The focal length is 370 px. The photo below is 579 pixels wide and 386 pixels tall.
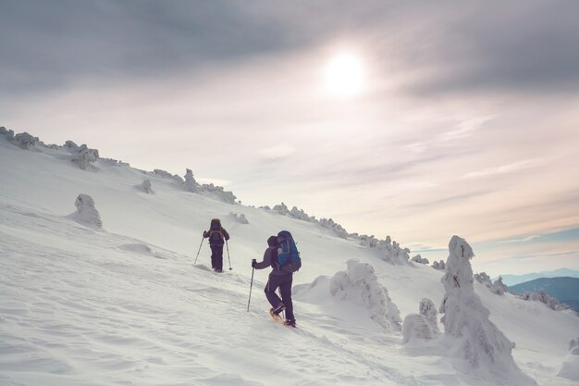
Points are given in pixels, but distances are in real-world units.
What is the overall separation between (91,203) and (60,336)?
49.9ft

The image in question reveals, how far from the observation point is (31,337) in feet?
13.9

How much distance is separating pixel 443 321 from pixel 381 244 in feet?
102

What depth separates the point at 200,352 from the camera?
524 cm

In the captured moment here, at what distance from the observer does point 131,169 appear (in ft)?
149

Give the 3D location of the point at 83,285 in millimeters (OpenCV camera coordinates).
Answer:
(-4068, 1828, 7242)

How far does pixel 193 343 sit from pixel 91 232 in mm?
12240

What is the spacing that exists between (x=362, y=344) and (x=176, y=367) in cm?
693

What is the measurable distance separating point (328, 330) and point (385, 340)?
6.40 ft

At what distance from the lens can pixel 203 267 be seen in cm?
1538

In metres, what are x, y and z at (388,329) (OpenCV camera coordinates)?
(3.87, 5.38, 14.40)

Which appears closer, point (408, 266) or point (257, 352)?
point (257, 352)

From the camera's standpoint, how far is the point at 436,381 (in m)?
7.50

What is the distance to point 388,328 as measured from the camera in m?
14.5

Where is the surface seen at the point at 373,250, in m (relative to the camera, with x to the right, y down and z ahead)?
(9.42, 6.45, 41.22)

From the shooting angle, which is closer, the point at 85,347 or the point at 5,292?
the point at 85,347

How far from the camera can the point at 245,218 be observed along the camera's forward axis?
37.9m

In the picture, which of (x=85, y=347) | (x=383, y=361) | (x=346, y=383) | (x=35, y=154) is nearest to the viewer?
(x=85, y=347)

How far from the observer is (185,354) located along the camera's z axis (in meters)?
4.99

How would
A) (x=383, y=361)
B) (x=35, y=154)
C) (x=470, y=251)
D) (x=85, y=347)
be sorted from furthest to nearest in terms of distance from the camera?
1. (x=35, y=154)
2. (x=470, y=251)
3. (x=383, y=361)
4. (x=85, y=347)

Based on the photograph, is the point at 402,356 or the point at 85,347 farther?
the point at 402,356

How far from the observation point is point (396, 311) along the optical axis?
657 inches

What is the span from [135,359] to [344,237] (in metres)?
44.5
